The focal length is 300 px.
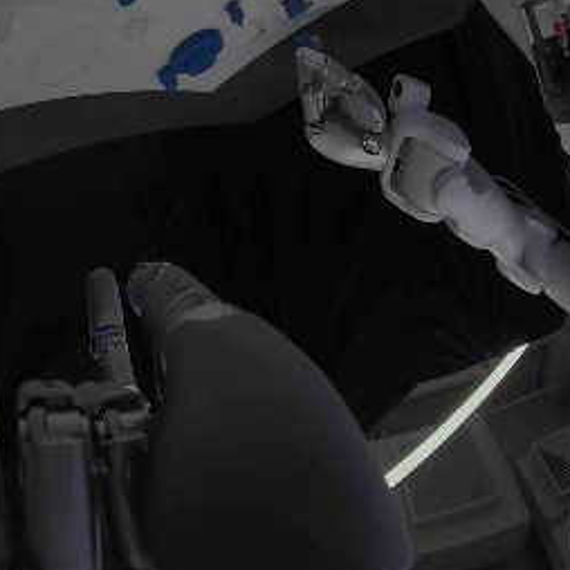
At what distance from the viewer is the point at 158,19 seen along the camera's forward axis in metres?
0.210

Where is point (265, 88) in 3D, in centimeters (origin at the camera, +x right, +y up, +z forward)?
(-1.9, 31.4, 58.2)

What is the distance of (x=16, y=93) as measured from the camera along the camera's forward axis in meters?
0.162

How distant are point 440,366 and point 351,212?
36.21 inches

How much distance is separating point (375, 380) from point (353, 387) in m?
0.123

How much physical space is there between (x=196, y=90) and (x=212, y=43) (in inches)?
5.80

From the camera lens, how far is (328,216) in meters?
1.054

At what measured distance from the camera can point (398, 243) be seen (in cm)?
119.2

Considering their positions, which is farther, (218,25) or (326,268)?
(326,268)

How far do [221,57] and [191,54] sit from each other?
0.085 metres

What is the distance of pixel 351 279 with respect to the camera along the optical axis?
3.723ft

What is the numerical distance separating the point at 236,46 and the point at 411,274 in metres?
1.089

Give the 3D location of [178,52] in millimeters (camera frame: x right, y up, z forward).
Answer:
(-92, 196, 273)

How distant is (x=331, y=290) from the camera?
3.643 ft

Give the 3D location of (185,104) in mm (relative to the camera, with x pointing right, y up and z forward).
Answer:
(-142, 237, 446)

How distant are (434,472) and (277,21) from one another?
264.8cm

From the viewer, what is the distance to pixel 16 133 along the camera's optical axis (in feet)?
0.693

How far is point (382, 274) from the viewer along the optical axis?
3.906 ft

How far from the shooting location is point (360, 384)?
129.3 cm
